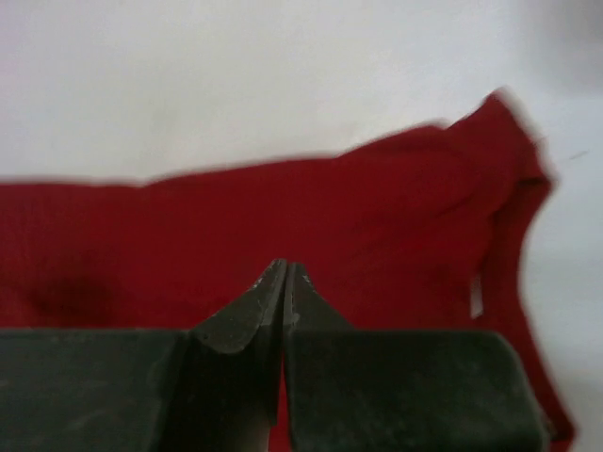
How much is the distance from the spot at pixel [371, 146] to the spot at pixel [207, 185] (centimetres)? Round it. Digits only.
14
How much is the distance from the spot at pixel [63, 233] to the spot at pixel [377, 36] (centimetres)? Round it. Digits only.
33
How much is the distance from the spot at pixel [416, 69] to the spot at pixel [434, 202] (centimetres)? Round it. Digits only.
10
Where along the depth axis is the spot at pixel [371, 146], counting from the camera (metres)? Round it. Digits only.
0.27
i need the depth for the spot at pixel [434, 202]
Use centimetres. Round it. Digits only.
24
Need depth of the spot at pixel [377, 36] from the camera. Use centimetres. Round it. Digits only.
27
